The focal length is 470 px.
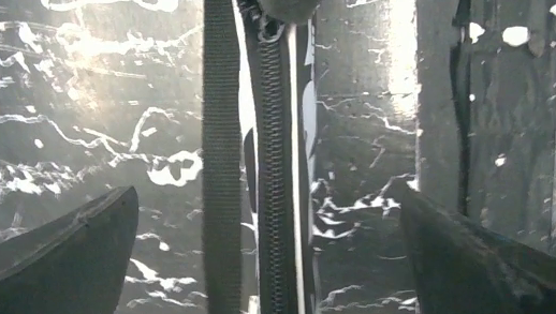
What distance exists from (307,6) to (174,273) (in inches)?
11.67

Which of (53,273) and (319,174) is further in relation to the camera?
(319,174)

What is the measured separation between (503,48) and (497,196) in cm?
10.9

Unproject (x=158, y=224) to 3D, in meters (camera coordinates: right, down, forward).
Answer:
(-0.093, 0.053, 0.364)

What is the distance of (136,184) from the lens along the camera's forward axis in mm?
360

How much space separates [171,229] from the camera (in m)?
0.36

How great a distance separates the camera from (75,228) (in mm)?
106

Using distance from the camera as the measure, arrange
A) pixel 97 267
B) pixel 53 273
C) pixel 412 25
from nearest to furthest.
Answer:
pixel 53 273 → pixel 97 267 → pixel 412 25

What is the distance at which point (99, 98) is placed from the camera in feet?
1.15

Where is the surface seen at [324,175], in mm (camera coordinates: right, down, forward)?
(35, 14, 350)

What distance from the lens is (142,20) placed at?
13.33 inches

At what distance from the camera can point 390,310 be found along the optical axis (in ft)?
1.20

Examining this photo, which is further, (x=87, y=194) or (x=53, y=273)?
(x=87, y=194)

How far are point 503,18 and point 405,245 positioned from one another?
18.0cm

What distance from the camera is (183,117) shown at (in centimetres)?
34.9

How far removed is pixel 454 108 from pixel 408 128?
37mm

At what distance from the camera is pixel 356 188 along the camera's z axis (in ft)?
1.15
